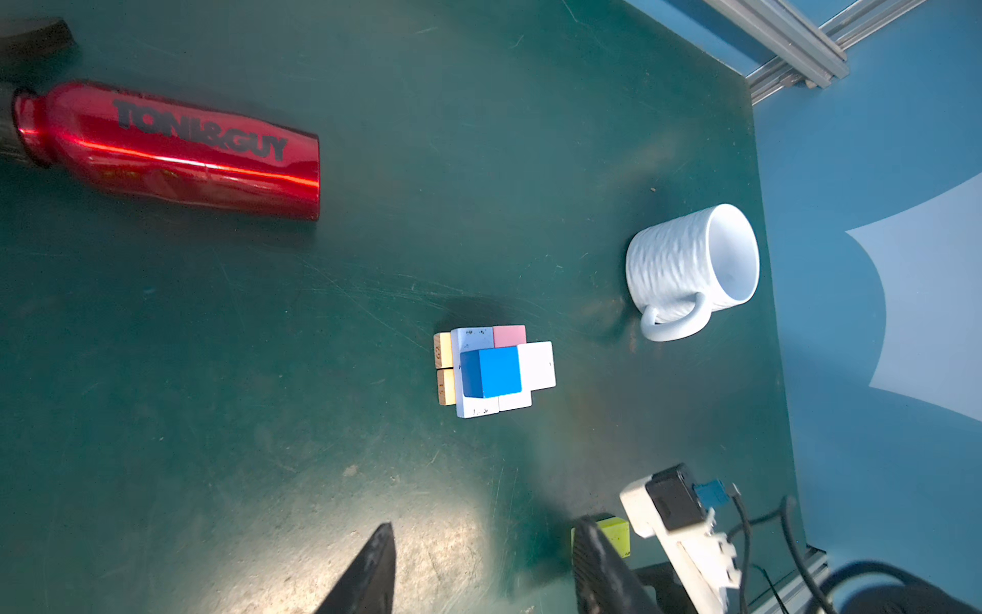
Input: One person says the mug is left of the red bottle near (x=138, y=144) in the camera view; another says right. Which word did the correct person use: right or left?
Output: Right.
Input: A vertical partition drawn in the image halfway between the yellow-green block near (x=615, y=527) and the red bottle near (x=138, y=144) splits the picture in two. Which part holds the yellow-green block near (x=615, y=527): left or right?
Output: Right.
Input: If this photo were cropped to just its right half, would most of the mug survive the crop?
Output: Yes.
Input: Would a student be correct in claiming the camera is closer to the red bottle near (x=138, y=144) than to the mug?
Output: Yes.
